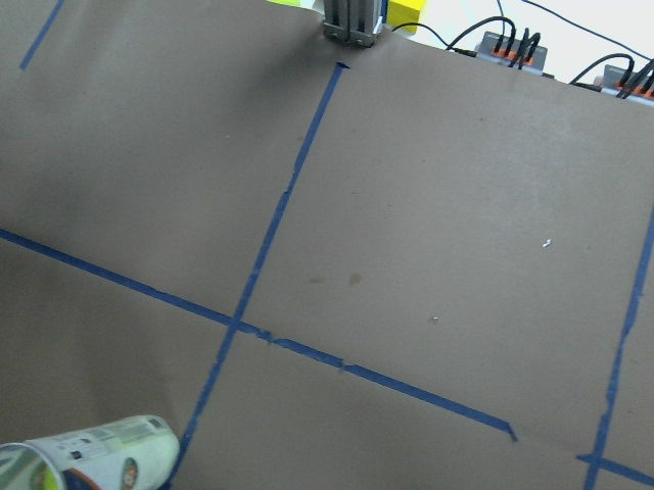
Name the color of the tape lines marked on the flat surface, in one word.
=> Blue
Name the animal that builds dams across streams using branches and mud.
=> The beaver
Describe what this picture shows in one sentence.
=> A grayish-brown surface is divided by strips of tape, with a whitish printed cylindrical object at the lower left and some devices with black cables along the top edge.
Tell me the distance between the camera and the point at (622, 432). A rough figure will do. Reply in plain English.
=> The distance from the camera to the point at (622, 432) is 47 centimeters.
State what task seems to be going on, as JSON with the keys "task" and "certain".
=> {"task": "unclear; the camera is looking over a taped surface with a printed cylindrical object near the corner", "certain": false}
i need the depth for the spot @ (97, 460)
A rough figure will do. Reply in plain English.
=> Relative to the camera, the spot @ (97, 460) sits at a depth of 37 centimeters.
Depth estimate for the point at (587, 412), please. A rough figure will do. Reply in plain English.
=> The range from the camera to the point at (587, 412) is 48 centimeters.
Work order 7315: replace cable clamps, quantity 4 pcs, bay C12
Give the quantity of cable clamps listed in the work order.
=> 4 pcs
